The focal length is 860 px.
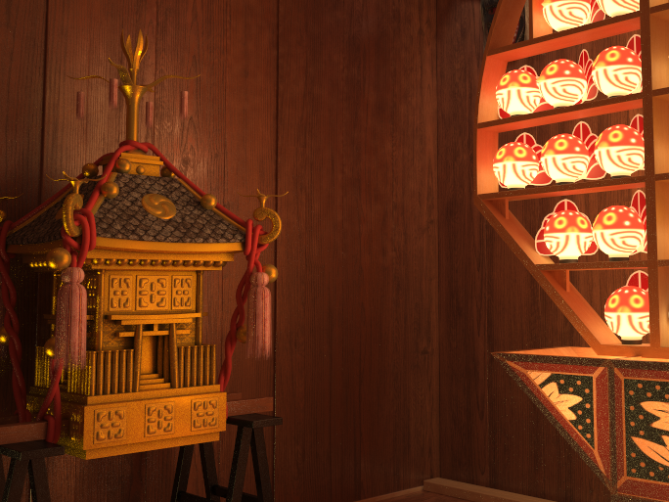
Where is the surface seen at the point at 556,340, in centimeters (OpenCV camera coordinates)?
(81, 33, 312)

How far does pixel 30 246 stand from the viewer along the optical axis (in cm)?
231

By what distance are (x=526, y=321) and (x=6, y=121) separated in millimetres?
1885

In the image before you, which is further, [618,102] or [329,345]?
[329,345]

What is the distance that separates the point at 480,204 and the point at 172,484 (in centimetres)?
130

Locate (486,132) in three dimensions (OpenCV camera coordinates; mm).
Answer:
(472, -368, 2644)

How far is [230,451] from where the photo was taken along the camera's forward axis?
117 inches

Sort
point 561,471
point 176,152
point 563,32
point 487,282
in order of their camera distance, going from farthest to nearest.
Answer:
point 487,282, point 561,471, point 176,152, point 563,32

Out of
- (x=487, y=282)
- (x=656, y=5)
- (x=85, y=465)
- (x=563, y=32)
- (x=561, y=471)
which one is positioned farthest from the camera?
(x=487, y=282)

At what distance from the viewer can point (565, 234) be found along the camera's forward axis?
2.35m

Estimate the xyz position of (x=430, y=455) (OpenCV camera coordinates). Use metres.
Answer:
(0.39, 0.83, 3.54)

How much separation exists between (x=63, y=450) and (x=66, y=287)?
1.21 feet

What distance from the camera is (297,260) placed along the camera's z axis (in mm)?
3147

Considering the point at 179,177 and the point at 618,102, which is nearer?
the point at 618,102

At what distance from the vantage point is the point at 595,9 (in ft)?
7.88

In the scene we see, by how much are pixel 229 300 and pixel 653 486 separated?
1532 millimetres

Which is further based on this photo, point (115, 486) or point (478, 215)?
point (478, 215)

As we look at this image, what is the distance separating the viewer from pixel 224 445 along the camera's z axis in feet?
9.68

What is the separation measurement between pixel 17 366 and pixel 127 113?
0.72m

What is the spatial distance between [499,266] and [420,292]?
1.20ft

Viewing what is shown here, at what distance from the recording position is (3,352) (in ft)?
8.03

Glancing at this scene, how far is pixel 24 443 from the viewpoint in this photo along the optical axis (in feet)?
6.96

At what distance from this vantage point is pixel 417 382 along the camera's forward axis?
3.51m
